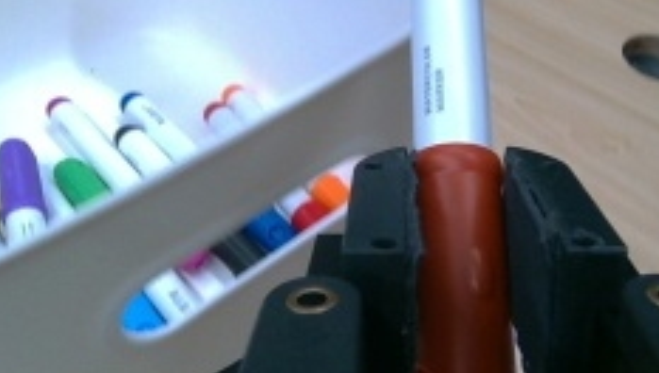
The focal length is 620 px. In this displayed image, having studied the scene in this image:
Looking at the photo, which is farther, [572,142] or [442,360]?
[572,142]

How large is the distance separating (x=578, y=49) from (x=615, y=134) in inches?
3.05

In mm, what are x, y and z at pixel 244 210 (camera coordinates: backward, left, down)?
(-168, 22, 6)

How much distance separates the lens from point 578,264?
0.07 m

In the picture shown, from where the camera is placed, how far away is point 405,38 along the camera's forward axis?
0.16m

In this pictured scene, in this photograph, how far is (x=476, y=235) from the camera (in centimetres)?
8.7

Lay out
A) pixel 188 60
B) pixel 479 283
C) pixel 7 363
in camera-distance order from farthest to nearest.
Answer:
pixel 188 60
pixel 7 363
pixel 479 283

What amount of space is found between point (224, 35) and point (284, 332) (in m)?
0.32

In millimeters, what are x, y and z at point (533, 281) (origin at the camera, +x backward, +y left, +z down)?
(-76, -26, 12)

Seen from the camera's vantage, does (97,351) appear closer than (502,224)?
No

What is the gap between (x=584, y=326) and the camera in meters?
0.07

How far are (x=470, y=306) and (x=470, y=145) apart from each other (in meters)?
0.03

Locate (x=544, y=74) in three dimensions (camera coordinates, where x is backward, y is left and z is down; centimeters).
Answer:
(-36.9, -13.5, -7.0)

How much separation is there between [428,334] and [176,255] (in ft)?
0.30

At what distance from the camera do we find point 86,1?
370 mm

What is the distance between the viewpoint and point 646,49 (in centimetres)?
39.4

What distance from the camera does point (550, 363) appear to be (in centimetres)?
7.1

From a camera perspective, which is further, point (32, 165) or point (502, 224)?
point (32, 165)

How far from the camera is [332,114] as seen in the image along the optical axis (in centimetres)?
16.5

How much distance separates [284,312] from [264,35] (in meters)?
0.28

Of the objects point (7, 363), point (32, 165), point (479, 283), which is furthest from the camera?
point (32, 165)

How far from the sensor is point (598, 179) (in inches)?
12.41

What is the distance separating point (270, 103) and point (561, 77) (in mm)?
179
